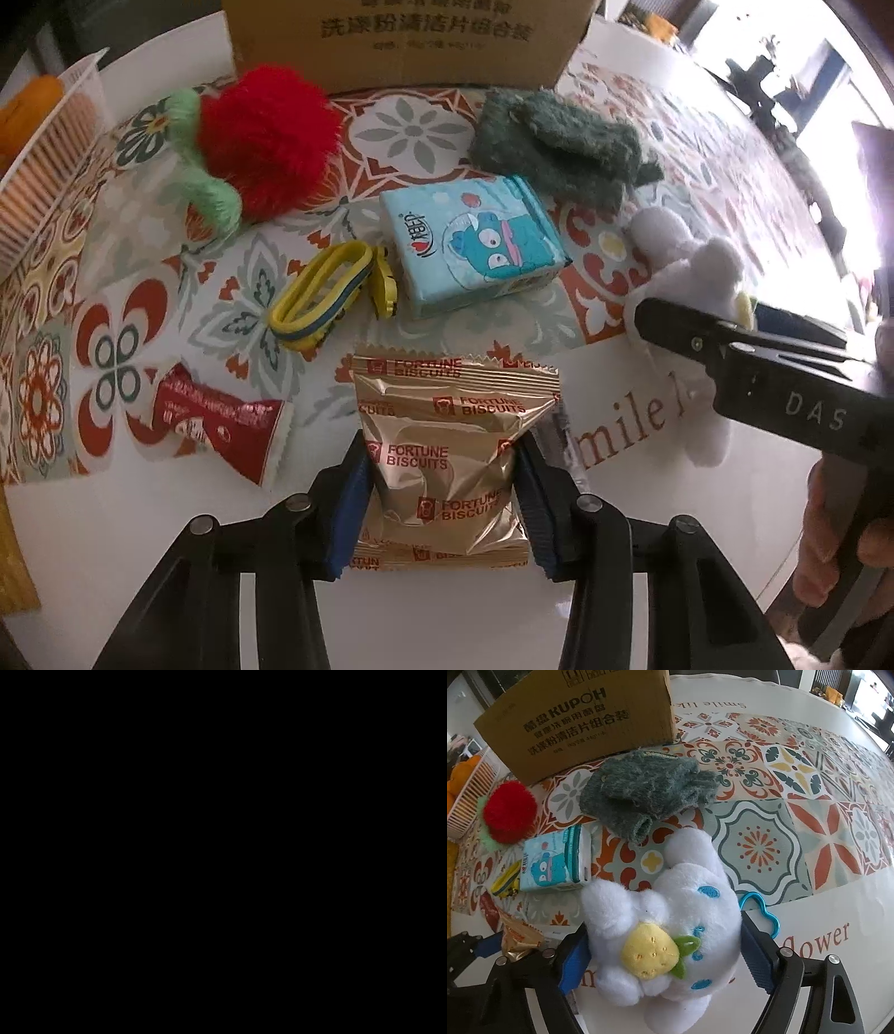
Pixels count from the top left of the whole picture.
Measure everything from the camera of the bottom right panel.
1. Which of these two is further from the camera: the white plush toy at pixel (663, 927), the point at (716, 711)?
The point at (716, 711)
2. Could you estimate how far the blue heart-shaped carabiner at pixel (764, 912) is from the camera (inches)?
5.1 in
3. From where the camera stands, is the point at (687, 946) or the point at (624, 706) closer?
The point at (687, 946)
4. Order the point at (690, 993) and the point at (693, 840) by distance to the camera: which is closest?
The point at (690, 993)
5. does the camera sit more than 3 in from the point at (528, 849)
Yep
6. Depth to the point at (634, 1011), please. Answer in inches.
4.3 in
